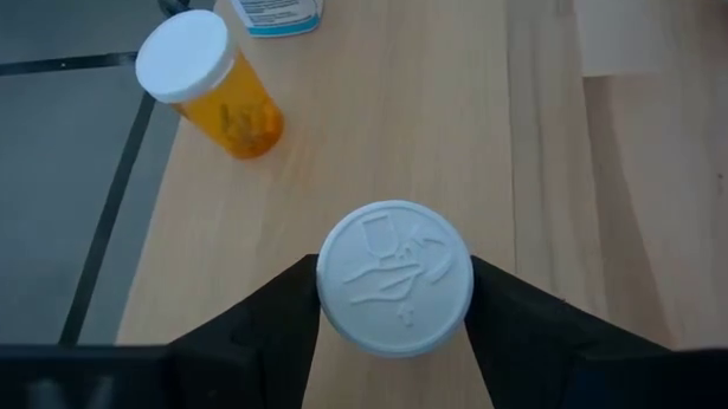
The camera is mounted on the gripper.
Input: What's the spatial distance between the spot at pixel x=319, y=121 and the spot at pixel x=534, y=77?
A: 8.1 cm B: 14.0 cm
Output: B: 14.0 cm
Input: Is it the spot at pixel x=319, y=121 or the spot at pixel x=85, y=109 that's farther from the camera?
A: the spot at pixel x=85, y=109 B: the spot at pixel x=319, y=121
Output: A: the spot at pixel x=85, y=109
Input: Camera distance of the spot at pixel x=381, y=158?
A: 11.7 cm B: 19.5 cm
Output: B: 19.5 cm
Input: Which one is closer to the lens, the spot at pixel x=534, y=77 or the spot at pixel x=426, y=115, in this image?
A: the spot at pixel x=426, y=115 B: the spot at pixel x=534, y=77
Output: A: the spot at pixel x=426, y=115
